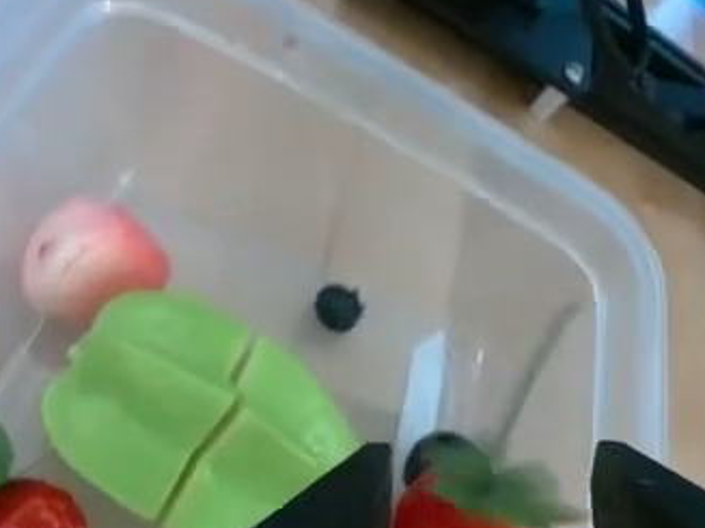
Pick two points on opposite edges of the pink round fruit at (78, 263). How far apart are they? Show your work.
True size ≈ 3.1 cm
Edges: (24, 292), (145, 228)
Size in pixels = √((145 − 24)² + (292 − 228)²) = 137 px
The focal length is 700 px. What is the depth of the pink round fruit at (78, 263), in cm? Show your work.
Depth = focal length × true size / size in pixels = 700 × 3.1 / 137 = 15.8 cm
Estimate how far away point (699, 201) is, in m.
0.361
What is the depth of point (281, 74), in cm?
17.5
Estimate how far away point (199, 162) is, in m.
0.204
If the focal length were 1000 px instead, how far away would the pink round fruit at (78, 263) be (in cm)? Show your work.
Depth = focal length × true size / size in pixels = 1000 × 3.1 / 137 = 22.6 cm
